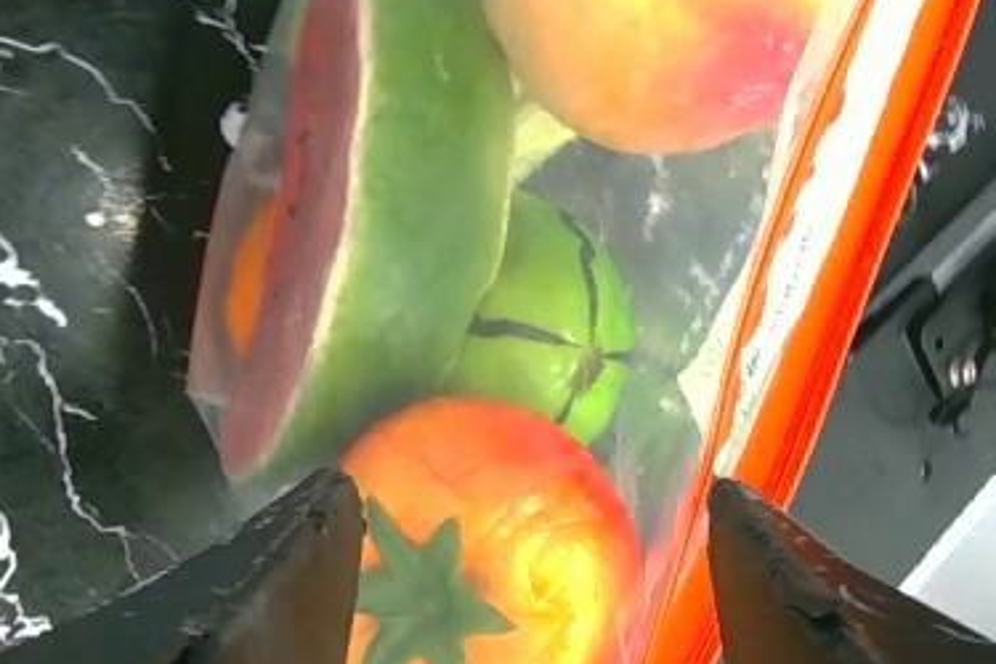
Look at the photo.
1. How far must the end effector move forward until its tips are level with the watermelon slice located at [346, 280], in centimeters?
7.4 centimeters
2. To get my fingers lined up with the watermelon slice located at [346, 280], which way and how far do I move sideways, in centimeters?
4.3 centimeters to the left
